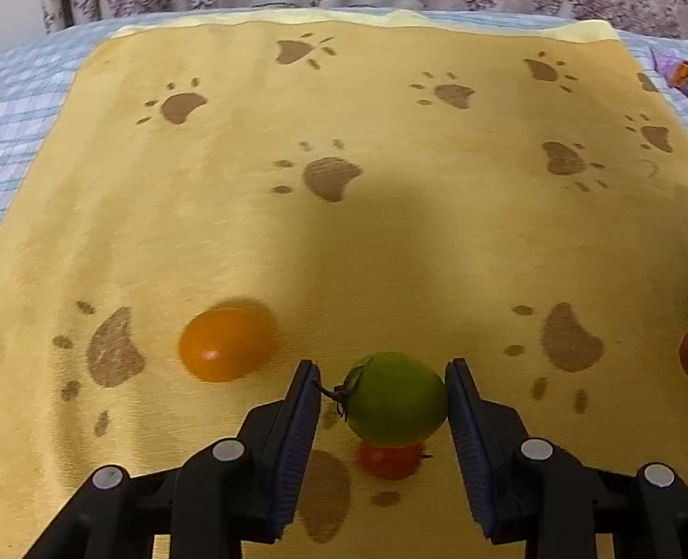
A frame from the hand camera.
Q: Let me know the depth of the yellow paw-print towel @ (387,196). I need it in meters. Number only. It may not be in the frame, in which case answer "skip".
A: 0.268
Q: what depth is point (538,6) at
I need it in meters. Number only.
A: 0.700
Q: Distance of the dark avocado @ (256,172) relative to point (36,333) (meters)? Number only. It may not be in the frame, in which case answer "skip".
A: skip
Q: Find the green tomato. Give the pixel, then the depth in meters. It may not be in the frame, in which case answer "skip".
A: (395,397), 0.106 meters
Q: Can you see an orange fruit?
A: yes
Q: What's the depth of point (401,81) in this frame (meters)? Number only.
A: 0.349
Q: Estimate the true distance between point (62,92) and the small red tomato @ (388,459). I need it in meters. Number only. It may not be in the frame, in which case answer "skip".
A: 0.442
